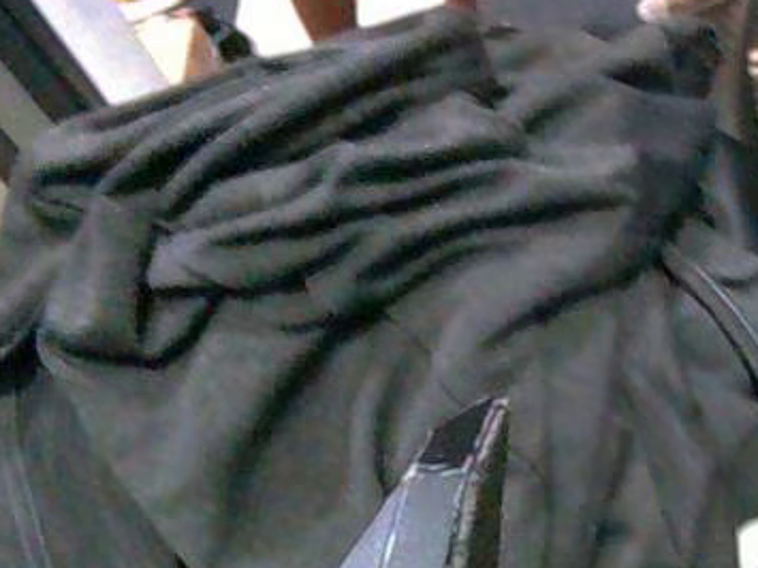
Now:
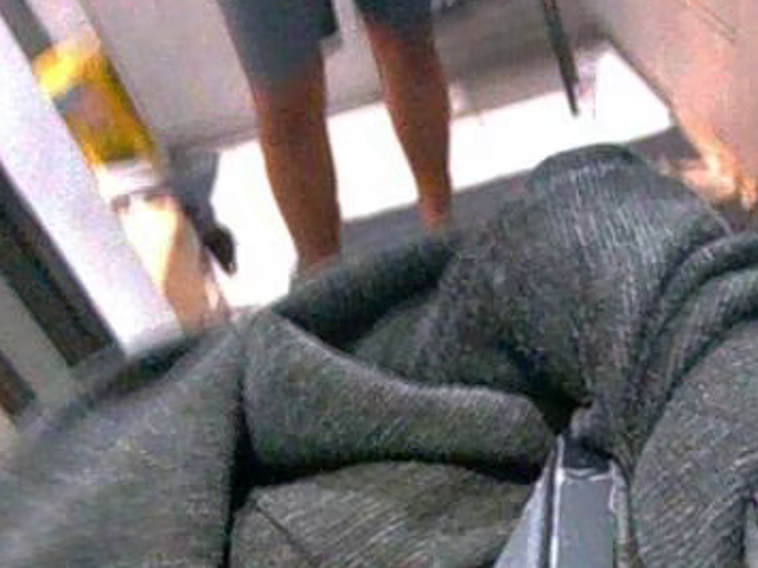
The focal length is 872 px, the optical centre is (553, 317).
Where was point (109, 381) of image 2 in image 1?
on the gripper
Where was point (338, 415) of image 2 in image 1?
moved
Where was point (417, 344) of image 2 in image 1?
moved
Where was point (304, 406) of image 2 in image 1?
moved
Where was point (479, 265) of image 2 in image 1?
moved
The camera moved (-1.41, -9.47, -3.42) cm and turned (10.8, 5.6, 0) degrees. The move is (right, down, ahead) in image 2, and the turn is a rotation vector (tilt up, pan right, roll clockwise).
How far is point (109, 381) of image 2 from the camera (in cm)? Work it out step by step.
In image 1: it moves with the camera, so can't triangulate
Estimated depth ≈ 11.9 cm
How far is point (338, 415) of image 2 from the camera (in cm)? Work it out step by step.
In image 1: it moved, so can't triangulate
Estimated depth ≈ 10.5 cm
